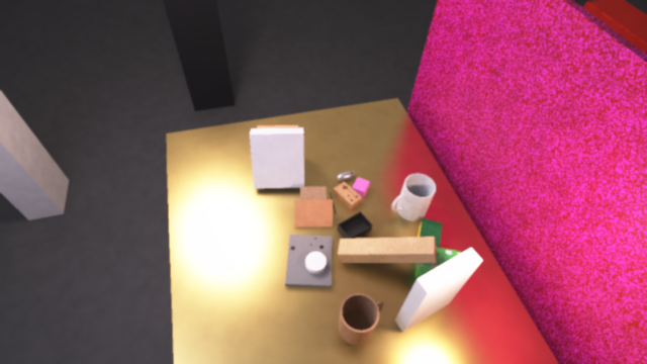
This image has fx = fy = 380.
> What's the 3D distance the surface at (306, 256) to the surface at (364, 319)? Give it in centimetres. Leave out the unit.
21.7
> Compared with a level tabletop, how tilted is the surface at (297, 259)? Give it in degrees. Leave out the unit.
0
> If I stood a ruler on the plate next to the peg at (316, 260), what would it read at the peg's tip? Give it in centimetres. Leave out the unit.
1.8
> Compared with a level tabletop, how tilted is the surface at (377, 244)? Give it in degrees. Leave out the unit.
21
